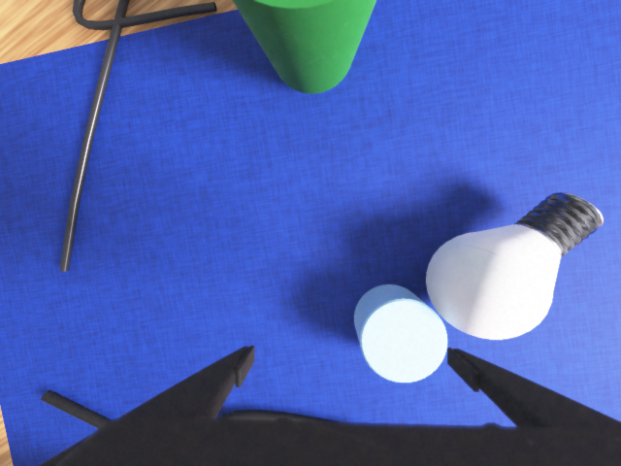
Question: Camera distance of the cylinder at (399, 334)?
Answer: 13.8 cm

Question: Which one is closer up, the spot at pixel (338, 131) or the bulb at (508, 268)?
Answer: the bulb at (508, 268)

Question: Estimate how far from the lens the spot at pixel (582, 398) is.
Answer: 16.5 cm

Question: Not the pixel distance, the real one: how far is the bulb at (508, 268) from the cylinder at (399, 334)?
Answer: 5.9 cm

Question: Camera distance of the spot at pixel (410, 183)?
Answer: 16.6 cm

Question: Estimate how far from the lens the spot at pixel (342, 134) is.
Answer: 16.7 cm

